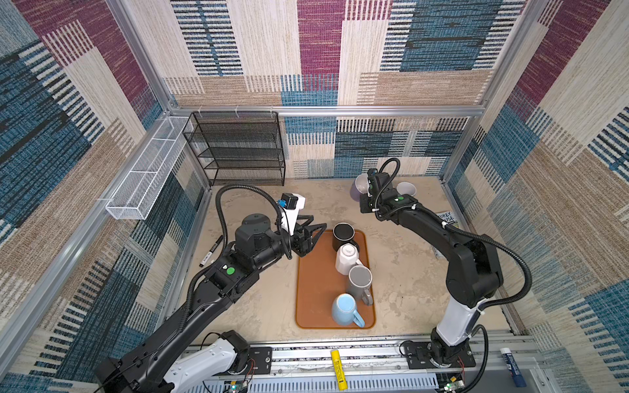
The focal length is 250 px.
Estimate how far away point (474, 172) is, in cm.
104.7
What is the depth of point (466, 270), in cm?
48.3
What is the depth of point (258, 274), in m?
0.519
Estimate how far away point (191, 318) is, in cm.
43.6
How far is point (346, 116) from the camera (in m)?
1.020
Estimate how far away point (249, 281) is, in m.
0.500
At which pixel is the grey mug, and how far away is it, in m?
(360, 277), 0.793 m
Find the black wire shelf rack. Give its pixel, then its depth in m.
(223, 142), 1.106 m
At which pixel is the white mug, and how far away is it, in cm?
(347, 254), 84.8 cm
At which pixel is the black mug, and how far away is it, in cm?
(343, 232), 92.2 cm
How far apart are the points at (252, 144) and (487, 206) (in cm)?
101.3
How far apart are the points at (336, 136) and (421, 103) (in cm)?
35.8
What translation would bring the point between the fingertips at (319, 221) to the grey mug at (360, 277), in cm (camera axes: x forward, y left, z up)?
13.6, -13.3, -18.7
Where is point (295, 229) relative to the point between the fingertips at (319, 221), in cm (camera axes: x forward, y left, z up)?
-7.7, 5.6, -1.3
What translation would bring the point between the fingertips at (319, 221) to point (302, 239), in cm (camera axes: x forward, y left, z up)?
-9.4, 3.9, -3.3
